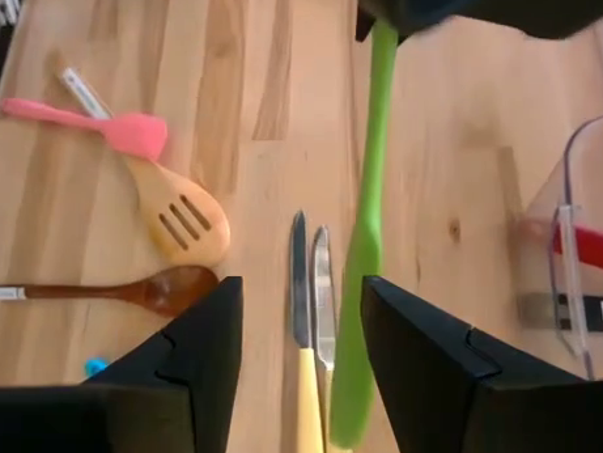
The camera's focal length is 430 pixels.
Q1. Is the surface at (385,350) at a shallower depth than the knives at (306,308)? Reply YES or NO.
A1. YES

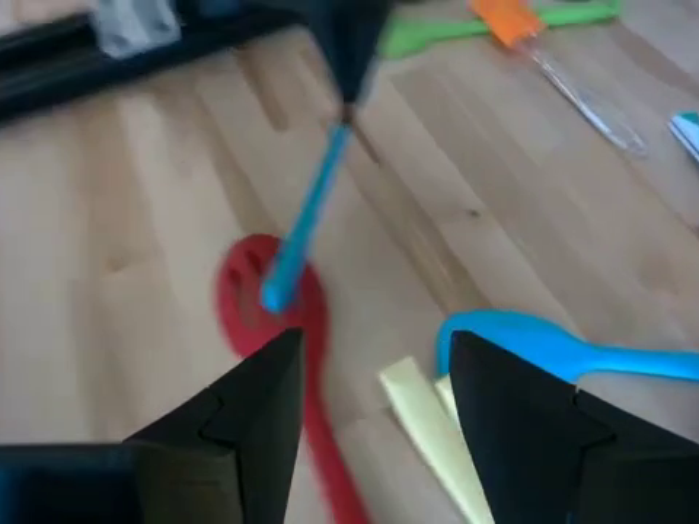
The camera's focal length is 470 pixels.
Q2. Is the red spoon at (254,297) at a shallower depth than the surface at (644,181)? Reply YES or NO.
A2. YES

